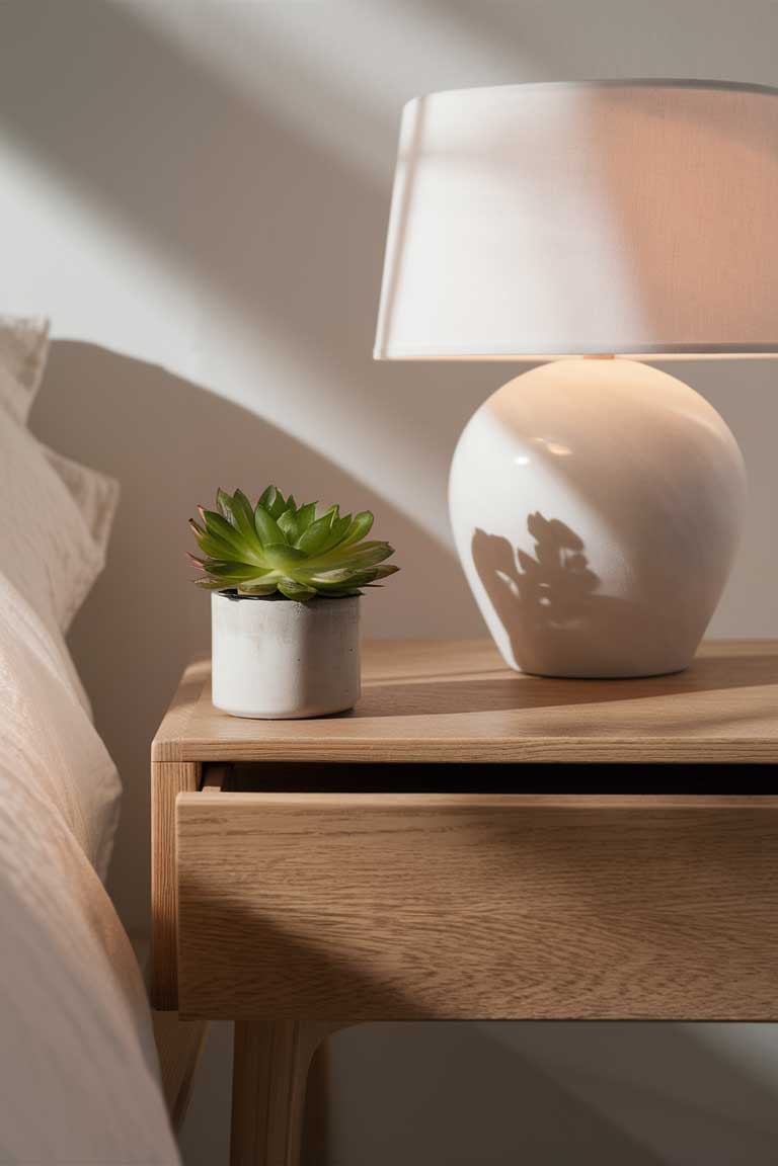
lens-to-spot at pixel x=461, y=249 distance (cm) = 122.3
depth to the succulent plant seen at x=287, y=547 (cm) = 116.8
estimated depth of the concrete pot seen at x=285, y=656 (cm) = 116.7
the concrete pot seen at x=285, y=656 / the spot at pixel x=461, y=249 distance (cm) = 26.9
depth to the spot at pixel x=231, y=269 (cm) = 157.0
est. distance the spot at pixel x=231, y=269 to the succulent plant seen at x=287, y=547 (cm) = 46.3
